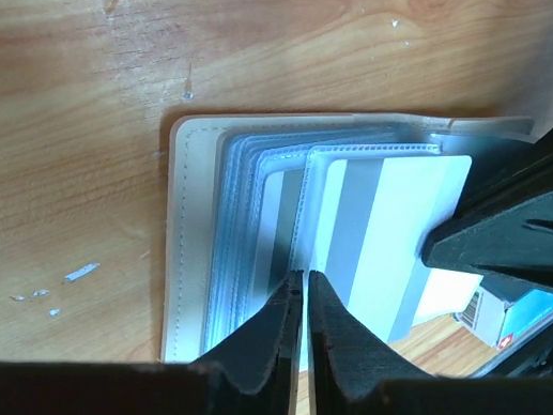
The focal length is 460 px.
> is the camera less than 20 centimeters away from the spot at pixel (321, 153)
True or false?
True
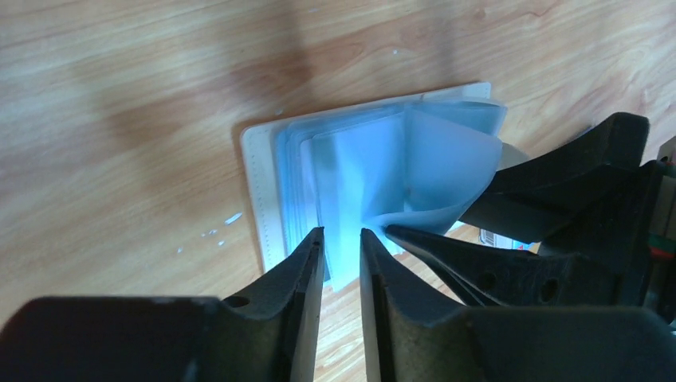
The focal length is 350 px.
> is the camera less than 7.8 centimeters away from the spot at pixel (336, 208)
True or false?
False
